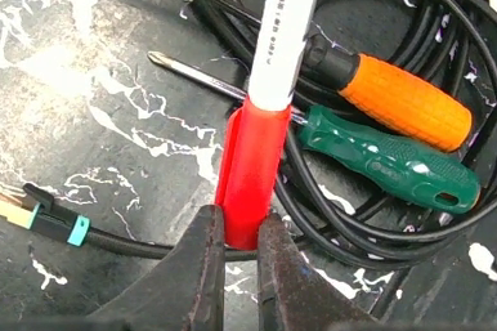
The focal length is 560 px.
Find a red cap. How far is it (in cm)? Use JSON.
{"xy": [258, 126], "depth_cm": 12.8}
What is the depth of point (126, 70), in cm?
24.3
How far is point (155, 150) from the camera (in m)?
0.24
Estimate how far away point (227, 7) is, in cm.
23.3
